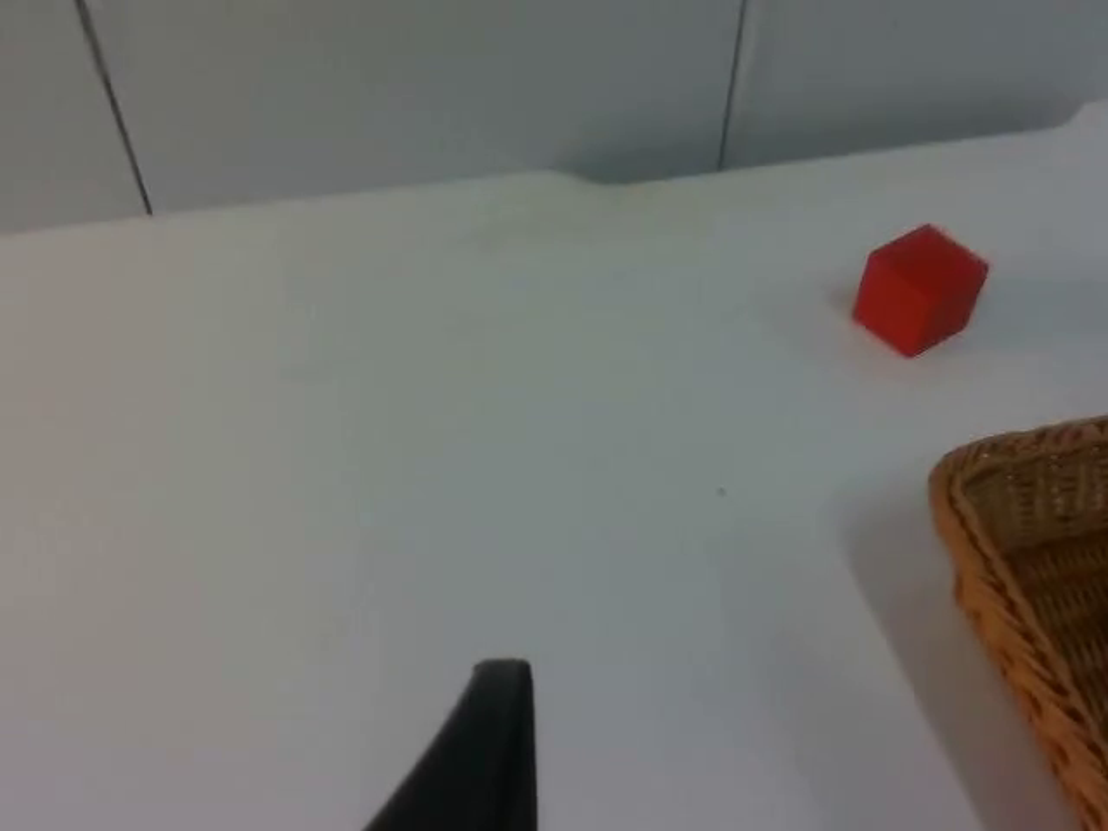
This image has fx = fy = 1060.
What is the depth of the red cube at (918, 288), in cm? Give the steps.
Real size: about 6.8 cm
Endpoints: (884, 339), (952, 239)
Apparent size = sqrt((952 - 884)^2 + (339 - 239)^2) = 121 px
Distance = focal length * real size / apparent size = 1060 * 6.8 / 121 = 59.6 cm
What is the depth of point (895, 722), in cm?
46.5
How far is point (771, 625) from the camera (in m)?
0.498
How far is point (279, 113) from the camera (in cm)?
68.0
